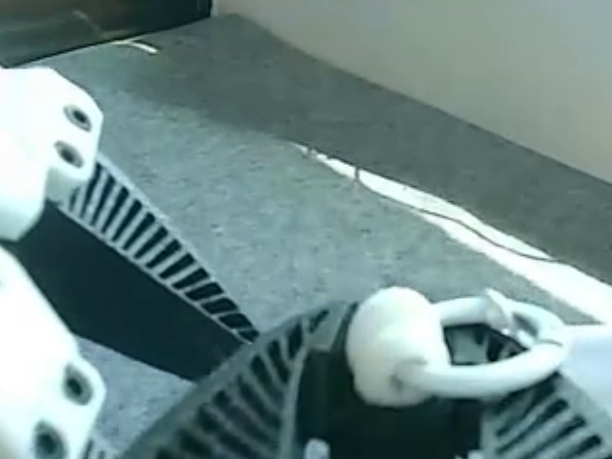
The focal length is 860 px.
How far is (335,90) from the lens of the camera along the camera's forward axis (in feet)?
2.33

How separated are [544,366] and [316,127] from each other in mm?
557

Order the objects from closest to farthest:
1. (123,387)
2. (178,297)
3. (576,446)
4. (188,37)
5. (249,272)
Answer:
(576,446)
(178,297)
(123,387)
(249,272)
(188,37)

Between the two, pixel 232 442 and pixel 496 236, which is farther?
pixel 496 236

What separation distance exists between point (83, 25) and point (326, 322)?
2.355 ft

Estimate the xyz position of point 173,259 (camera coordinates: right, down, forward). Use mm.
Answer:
(-26, 6, 181)

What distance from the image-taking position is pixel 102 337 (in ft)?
0.60

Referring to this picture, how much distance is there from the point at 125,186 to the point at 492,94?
0.48 m

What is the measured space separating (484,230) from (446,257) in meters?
0.04

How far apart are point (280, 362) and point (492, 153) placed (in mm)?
521

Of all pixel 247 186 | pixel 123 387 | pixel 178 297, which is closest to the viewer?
pixel 178 297

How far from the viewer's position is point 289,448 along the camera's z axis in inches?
4.00

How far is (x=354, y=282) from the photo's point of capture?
19.16 inches

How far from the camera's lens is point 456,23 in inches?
24.21

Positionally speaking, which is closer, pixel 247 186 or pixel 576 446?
pixel 576 446

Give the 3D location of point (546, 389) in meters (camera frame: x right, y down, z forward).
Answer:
(0.029, 0.019, 0.103)

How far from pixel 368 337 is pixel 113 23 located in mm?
738

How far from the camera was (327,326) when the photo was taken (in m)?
0.12

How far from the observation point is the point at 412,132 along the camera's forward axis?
25.29 inches

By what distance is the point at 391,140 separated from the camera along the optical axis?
2.077 ft

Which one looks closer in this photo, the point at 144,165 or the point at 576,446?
the point at 576,446

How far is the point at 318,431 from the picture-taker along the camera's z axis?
0.12m

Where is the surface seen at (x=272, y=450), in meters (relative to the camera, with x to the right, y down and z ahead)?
(-0.003, 0.024, 0.100)
